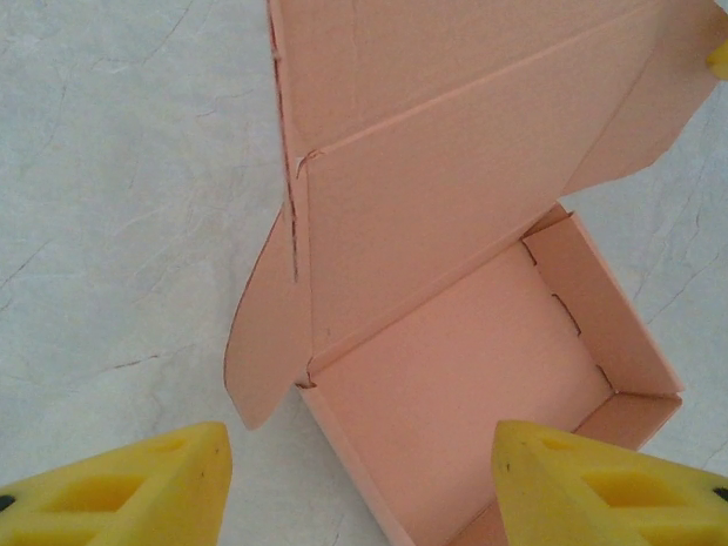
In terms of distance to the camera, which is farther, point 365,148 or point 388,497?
point 388,497

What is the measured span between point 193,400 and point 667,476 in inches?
6.84

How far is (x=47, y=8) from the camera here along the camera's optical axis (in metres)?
0.21

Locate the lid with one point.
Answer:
(458, 177)

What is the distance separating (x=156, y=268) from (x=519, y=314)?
0.600 ft

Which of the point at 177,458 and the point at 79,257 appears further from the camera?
the point at 79,257

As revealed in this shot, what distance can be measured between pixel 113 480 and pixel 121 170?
0.17 metres

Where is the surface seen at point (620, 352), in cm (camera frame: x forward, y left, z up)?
(23.8, -13.2, -4.1)

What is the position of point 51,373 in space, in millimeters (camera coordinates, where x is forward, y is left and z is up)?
(180, 124, -40)

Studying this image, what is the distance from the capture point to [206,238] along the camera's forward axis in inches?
8.24

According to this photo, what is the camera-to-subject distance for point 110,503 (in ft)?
0.23

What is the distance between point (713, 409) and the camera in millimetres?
274

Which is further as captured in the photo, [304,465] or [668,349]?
[668,349]

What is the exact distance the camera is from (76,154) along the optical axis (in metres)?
0.20

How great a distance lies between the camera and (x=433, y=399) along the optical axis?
0.735 ft

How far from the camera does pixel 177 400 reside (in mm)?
191

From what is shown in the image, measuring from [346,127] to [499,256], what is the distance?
0.19 metres

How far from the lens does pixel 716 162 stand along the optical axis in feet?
1.06
